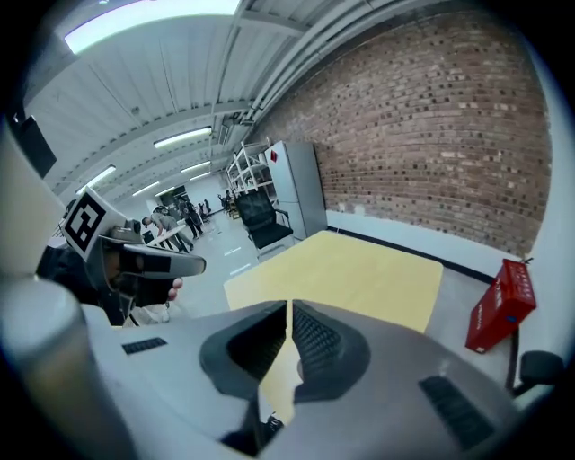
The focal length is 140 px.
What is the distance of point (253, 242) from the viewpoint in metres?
1.544

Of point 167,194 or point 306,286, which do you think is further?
point 167,194

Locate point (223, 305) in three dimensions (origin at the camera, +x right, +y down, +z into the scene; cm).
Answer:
(-74.9, 83.7, 135.5)

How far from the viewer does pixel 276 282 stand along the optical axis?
47.4 cm

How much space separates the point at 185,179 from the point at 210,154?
1.430m

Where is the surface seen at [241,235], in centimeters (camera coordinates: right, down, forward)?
(-115.3, 8.0, 318.2)

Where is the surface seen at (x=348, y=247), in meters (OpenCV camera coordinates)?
(0.255, 0.065, 0.557)

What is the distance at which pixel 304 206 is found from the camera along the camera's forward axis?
188.1 cm

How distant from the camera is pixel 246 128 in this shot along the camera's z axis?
2872 millimetres

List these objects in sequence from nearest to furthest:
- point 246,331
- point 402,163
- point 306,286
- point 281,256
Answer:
1. point 246,331
2. point 306,286
3. point 281,256
4. point 402,163

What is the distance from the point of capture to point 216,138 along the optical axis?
3.072 metres

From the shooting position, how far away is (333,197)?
195.7 centimetres

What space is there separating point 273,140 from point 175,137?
6.329 ft

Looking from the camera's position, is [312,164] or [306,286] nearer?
[306,286]

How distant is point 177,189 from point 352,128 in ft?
19.110

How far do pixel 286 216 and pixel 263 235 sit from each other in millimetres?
364

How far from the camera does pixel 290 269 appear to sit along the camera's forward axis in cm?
52.0

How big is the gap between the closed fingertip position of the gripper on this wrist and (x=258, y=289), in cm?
39.8

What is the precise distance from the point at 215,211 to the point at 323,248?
5141mm

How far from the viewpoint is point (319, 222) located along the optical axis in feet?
7.027

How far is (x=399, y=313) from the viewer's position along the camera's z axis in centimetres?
24.8

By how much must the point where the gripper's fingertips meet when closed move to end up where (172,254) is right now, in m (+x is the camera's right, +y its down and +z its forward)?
(-0.131, -0.027, 0.025)

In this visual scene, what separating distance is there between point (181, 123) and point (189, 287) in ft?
9.255

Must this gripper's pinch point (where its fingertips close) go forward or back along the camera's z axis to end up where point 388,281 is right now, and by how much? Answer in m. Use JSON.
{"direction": "forward", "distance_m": 0.235}

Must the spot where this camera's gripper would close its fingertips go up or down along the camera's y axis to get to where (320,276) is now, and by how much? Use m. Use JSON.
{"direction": "down", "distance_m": 0.098}

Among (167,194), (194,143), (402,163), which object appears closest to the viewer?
(402,163)
